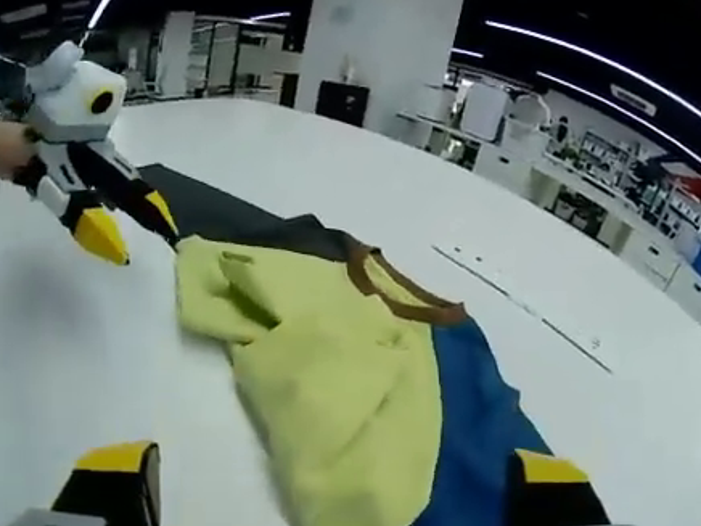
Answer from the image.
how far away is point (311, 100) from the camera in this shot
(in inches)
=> 113.4 in
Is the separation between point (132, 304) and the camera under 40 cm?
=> yes
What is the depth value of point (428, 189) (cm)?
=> 69.7 cm
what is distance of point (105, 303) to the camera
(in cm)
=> 23.4 cm
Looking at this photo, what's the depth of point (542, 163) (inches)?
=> 84.4 in
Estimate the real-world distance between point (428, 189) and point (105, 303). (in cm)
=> 62.5 cm
